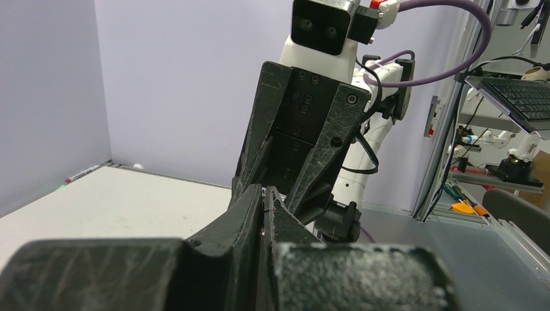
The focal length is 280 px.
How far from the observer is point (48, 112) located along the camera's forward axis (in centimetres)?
74.7

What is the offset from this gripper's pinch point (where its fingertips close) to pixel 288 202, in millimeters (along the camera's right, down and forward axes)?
(14, 11, 29)

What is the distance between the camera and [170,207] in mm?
744

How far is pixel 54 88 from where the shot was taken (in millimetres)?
754

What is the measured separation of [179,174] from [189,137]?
0.466 feet

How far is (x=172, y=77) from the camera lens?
2.827ft

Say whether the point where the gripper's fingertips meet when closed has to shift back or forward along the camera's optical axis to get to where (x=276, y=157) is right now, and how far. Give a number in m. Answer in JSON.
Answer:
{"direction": "forward", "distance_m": 0.072}

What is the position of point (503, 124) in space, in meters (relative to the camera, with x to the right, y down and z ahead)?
(0.648, -0.098, 0.780)

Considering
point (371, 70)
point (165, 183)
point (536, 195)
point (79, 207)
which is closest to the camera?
point (371, 70)

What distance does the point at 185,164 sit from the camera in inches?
37.48

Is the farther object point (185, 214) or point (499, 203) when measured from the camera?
point (499, 203)

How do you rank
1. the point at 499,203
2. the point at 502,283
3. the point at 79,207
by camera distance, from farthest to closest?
the point at 499,203
the point at 79,207
the point at 502,283

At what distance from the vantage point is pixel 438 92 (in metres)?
0.735

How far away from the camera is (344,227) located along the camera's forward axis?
51.6 centimetres

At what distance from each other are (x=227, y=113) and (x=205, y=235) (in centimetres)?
80.7

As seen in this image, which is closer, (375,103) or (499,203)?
(375,103)

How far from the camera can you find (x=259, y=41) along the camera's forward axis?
0.774 metres

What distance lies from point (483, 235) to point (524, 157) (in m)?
0.659

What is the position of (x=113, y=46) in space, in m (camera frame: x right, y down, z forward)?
(-0.499, -0.351, 0.866)

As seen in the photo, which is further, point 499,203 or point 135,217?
point 499,203

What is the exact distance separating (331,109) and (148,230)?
1.958 ft

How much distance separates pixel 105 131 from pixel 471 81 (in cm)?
108.6

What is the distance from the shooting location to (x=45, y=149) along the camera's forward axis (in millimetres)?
759

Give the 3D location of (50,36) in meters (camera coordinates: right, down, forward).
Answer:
(-0.577, -0.317, 0.718)

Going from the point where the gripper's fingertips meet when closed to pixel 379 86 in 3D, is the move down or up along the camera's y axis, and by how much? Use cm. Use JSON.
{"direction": "up", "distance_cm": 12.2}

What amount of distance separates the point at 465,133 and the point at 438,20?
63.4cm

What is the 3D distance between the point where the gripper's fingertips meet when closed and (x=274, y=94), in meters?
0.078
